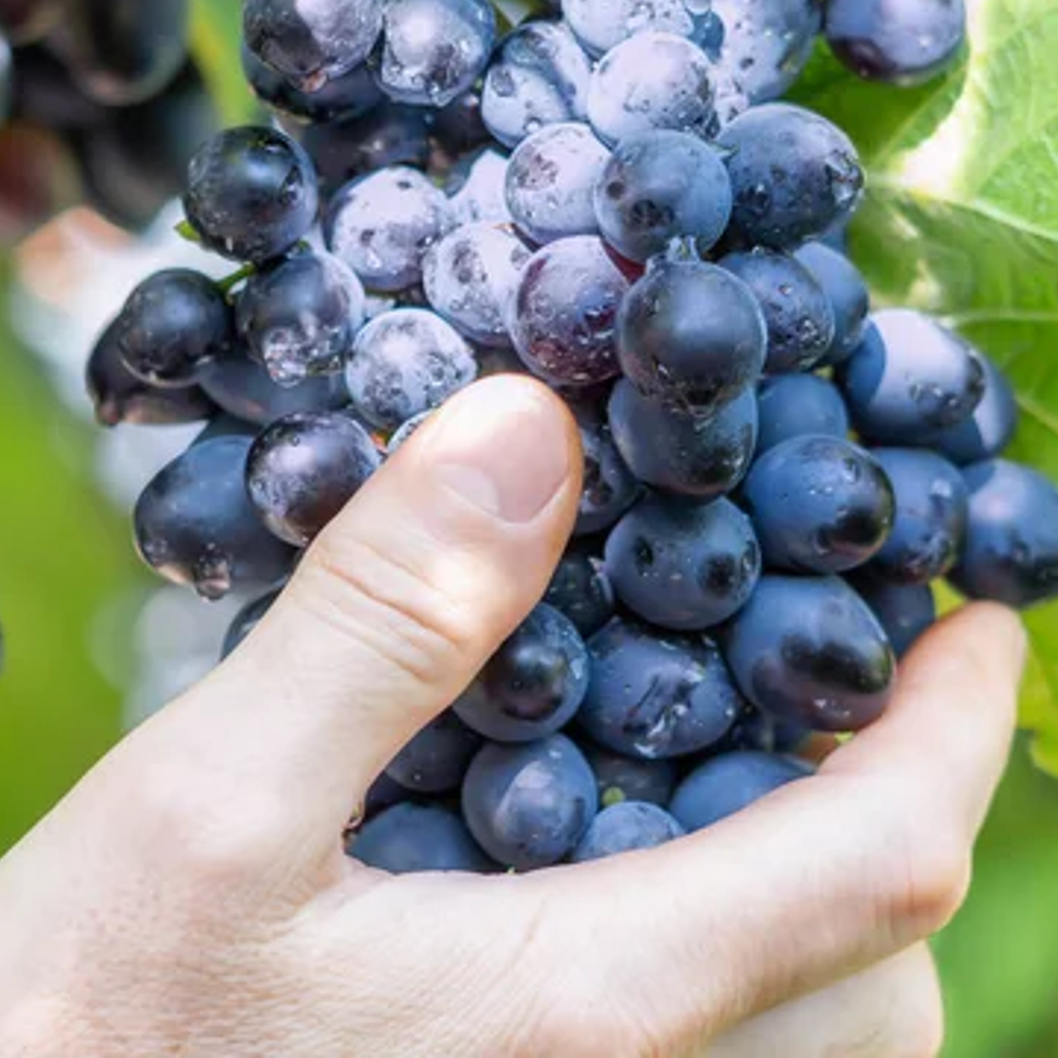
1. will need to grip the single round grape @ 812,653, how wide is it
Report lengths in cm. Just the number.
1.7
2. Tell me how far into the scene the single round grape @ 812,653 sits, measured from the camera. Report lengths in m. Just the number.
0.357
